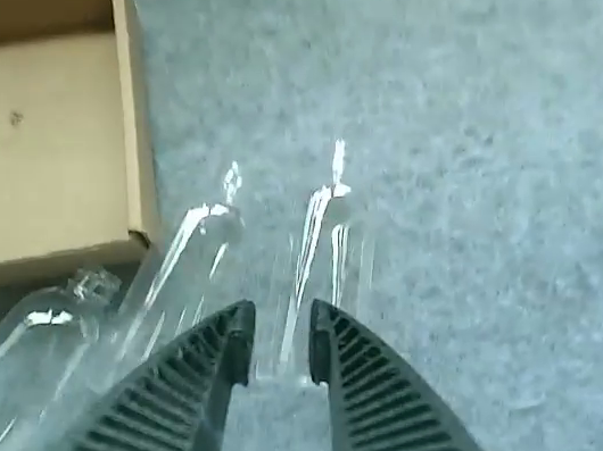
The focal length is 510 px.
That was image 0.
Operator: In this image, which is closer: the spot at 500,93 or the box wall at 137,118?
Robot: The box wall at 137,118, it seems.
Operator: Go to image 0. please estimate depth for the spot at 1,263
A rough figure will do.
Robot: The depth is 20 centimeters.
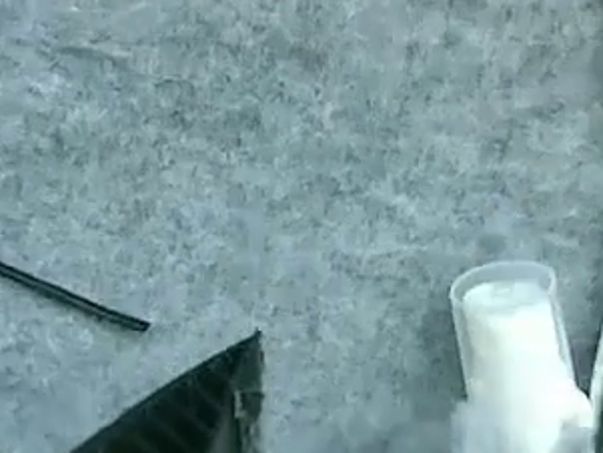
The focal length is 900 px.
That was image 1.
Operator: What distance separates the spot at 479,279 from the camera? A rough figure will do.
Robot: Around 16 centimeters.
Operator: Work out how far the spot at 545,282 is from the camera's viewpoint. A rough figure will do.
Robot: 16 centimeters from the camera.
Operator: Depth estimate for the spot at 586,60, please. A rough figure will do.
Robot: Around 16 centimeters.
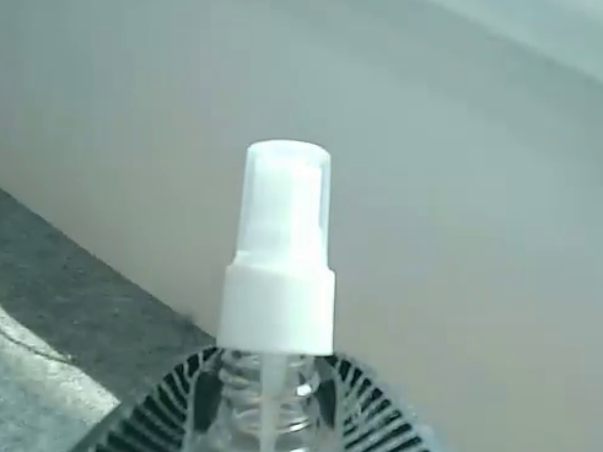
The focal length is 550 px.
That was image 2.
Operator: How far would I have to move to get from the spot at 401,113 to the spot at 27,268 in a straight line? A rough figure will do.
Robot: Close to 25 centimeters.
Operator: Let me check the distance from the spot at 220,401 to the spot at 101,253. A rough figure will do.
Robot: I'd say 31 centimeters.
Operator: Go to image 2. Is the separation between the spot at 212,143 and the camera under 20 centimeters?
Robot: no
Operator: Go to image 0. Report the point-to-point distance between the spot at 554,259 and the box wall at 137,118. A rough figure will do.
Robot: Straight line: 20 centimeters.
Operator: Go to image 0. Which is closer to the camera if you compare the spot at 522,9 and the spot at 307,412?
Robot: The spot at 307,412 is nearer the lens.
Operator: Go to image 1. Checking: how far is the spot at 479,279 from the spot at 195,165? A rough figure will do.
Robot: That's roughly 6 centimeters.
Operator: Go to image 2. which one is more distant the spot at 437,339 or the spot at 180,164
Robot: The spot at 180,164 is more distant.
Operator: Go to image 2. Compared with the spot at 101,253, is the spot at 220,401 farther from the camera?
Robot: no
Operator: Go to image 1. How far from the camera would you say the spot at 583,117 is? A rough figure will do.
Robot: Approximately 16 centimeters.
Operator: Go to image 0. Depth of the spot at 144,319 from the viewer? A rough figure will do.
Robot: I'd estimate 23 centimeters.
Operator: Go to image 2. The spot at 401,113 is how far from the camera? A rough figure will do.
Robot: Somewhere near 30 centimeters.
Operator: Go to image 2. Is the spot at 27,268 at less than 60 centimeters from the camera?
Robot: yes
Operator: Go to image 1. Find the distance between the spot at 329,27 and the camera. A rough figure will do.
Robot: The depth is 16 centimeters.
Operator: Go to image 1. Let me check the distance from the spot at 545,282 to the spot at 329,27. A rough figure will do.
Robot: Straight line: 6 centimeters.
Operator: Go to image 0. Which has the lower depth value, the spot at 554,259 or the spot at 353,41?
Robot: It looks like the spot at 554,259 is nearer.
